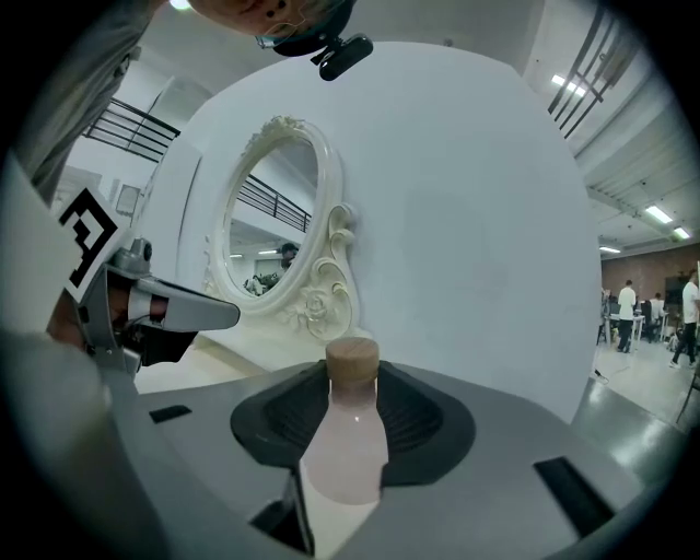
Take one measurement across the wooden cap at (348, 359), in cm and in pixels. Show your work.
Physical size ~ 3.0 cm
Edges: (327, 361), (379, 358)
Apparent size = sqrt((379 - 327)**2 + (361 - 358)**2) = 52 px
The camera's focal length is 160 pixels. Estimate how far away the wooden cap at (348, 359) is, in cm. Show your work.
Depth = focal length * physical size / apparent size = 160 * 3.0 / 52 = 9.2 cm
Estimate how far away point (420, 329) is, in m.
0.331
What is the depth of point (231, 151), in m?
0.560
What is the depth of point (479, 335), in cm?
29.0
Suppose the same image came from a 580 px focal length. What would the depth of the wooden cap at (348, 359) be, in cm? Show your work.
Depth = focal length * physical size / apparent size = 580 * 3.0 / 52 = 33.5 cm
